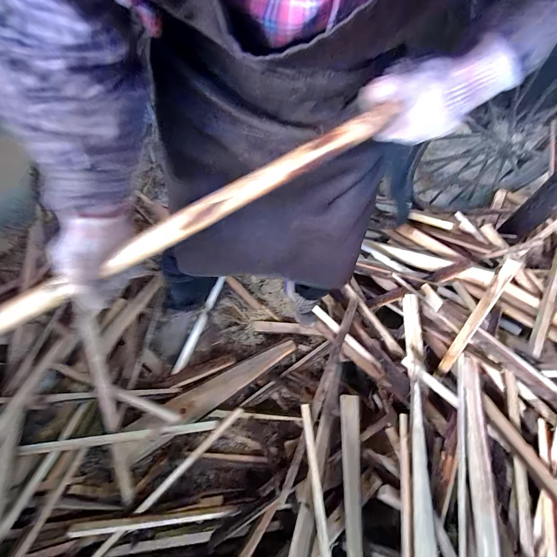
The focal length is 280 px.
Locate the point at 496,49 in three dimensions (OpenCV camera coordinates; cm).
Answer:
(19.1, -20.0, 24.5)

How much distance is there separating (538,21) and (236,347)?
81.3 cm

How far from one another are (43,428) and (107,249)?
0.628m

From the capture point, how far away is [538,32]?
23.6 cm

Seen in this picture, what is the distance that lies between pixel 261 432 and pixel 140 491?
0.968 feet

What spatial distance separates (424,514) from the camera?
50.9 centimetres

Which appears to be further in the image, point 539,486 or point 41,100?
point 539,486

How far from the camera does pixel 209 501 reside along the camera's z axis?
0.649 meters

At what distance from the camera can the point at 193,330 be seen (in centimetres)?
81.3

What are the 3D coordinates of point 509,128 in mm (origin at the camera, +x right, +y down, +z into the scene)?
(678, -441, 818)

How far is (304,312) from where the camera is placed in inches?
33.53

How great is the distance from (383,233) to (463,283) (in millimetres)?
267

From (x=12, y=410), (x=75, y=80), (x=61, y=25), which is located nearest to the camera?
(x=61, y=25)

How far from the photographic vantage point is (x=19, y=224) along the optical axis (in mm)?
1115

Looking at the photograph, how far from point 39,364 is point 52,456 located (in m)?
0.211

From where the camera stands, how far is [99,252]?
325 mm

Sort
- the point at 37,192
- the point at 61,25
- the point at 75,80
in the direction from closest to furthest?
the point at 61,25, the point at 75,80, the point at 37,192

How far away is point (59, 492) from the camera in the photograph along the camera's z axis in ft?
2.084

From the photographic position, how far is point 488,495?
20.21 inches

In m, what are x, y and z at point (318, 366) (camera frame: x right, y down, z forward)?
(0.119, 0.256, 0.822)

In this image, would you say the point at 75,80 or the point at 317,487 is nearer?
the point at 75,80

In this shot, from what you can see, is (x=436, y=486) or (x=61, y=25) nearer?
(x=61, y=25)

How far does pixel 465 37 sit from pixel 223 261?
1.542 ft
